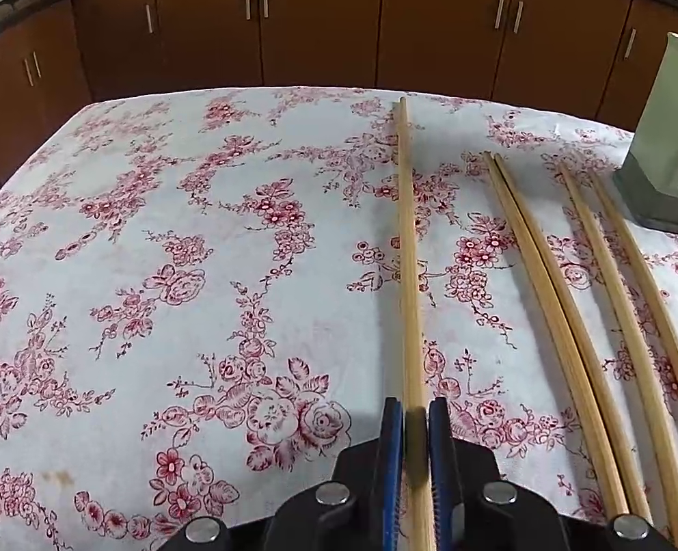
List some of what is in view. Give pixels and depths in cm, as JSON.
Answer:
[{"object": "floral tablecloth", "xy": [143, 271], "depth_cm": 17.4}]

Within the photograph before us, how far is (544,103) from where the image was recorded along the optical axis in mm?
1182

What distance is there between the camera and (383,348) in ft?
0.472

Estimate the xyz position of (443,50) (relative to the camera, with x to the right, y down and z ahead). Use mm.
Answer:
(288, -692, 1128)

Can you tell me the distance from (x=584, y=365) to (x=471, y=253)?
0.068 meters

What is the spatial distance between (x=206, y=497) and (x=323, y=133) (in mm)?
201

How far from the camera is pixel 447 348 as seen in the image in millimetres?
142

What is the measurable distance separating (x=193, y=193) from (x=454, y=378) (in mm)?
160

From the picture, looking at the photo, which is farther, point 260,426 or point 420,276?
point 420,276

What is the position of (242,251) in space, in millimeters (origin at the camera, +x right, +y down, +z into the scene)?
(-42, -11, 180)

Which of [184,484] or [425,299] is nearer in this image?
[184,484]

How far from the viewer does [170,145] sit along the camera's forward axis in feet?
0.822

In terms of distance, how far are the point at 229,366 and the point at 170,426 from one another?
3.0 cm

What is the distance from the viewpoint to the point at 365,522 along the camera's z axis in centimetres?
6.6

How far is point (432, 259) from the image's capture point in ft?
0.566

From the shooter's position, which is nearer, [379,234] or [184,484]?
[184,484]

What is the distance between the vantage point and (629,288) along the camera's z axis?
0.158 metres

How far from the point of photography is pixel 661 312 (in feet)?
0.466
